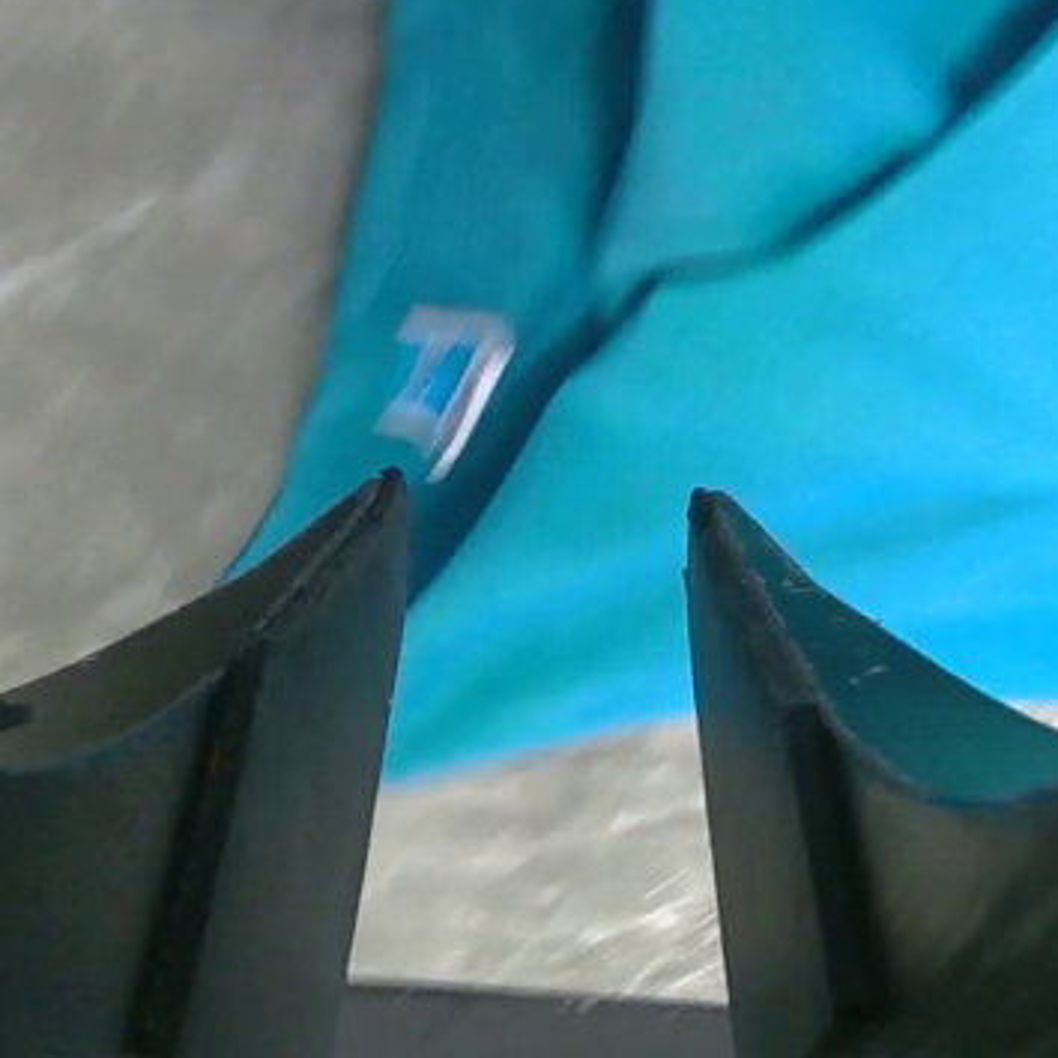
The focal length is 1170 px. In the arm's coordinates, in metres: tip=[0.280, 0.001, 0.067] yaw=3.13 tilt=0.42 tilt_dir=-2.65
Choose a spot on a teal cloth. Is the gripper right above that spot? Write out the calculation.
Teal cloth: at (933, 171)
Going straight down, the gripper lands at: (430, 264)
Gap right in the picture ≈ 0.085 m
Gap up in the picture ≈ 0.008 m
Picture right, in the arm's axes = (cos(yaw), sin(yaw)) = (cos(3.13), sin(3.13)) = (-1.000, 0.012)
Picture up, in the arm's axes = (-sin(yaw), cos(yaw)) = (-0.012, -1.000)
Move = gap right × picture right + gap up × picture up = 0.085 × (-1.000, 0.012) + 0.008 × (-0.012, -1.000) = (-0.085, -0.007) m
Goal = tip + move = (0.280, 0.001) + (-0.085, -0.007) = (0.195, -0.006) m
Distance to move = √((-0.085)² + (-0.007)²) = 0.085 m
Lined up (within 0.02 m)? 0.085 ≥ 0.02, so no
